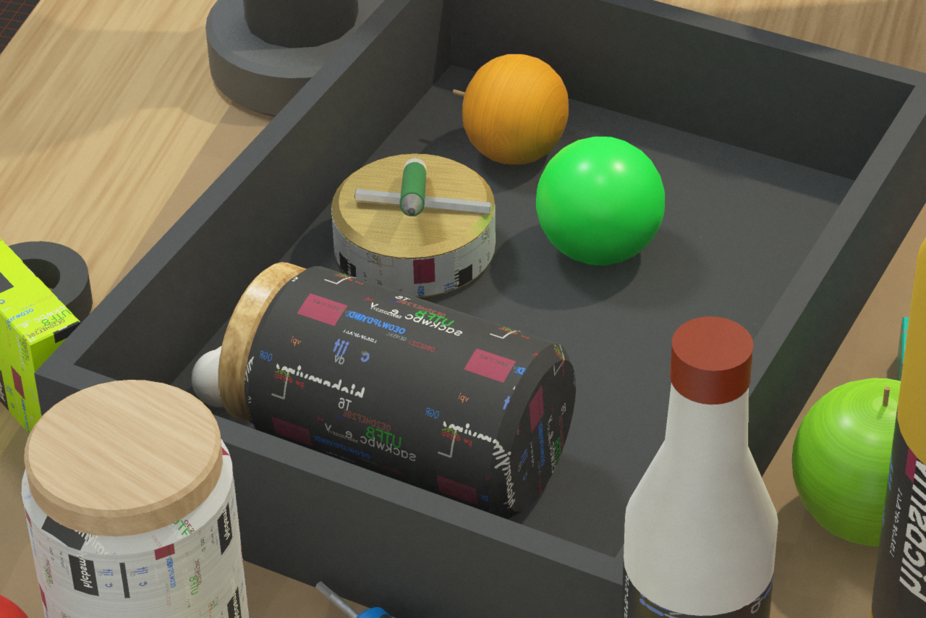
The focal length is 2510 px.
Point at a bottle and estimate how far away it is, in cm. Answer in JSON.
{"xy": [702, 492], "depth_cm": 95.4}
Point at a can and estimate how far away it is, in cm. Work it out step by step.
Location: (419, 241)
Endpoints: (333, 226), (495, 226)
Span in the image = 495 - 333 = 162 px
Physical span ≈ 8.3 cm
Distance = focal length * physical span / span in the image = 2510 * 8.3 / 162 = 128.6 cm
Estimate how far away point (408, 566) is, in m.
1.110
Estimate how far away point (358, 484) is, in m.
1.096
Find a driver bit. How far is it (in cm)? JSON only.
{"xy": [429, 202], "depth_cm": 129.4}
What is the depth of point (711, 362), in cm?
92.0
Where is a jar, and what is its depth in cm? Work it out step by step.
Location: (133, 506)
Endpoints: (26, 516), (235, 493)
Span in the image = sqrt((235 - 26)^2 + (516 - 493)^2) = 210 px
Physical span ≈ 8.5 cm
Distance = focal length * physical span / span in the image = 2510 * 8.5 / 210 = 101.6 cm
